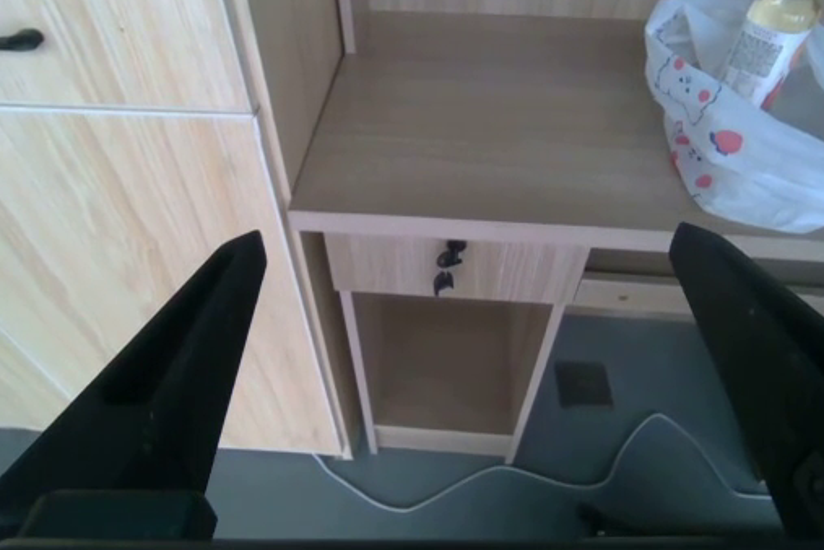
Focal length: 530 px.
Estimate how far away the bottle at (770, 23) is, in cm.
53.8
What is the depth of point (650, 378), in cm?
116.3
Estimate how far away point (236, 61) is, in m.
0.421
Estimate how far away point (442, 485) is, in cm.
103.9
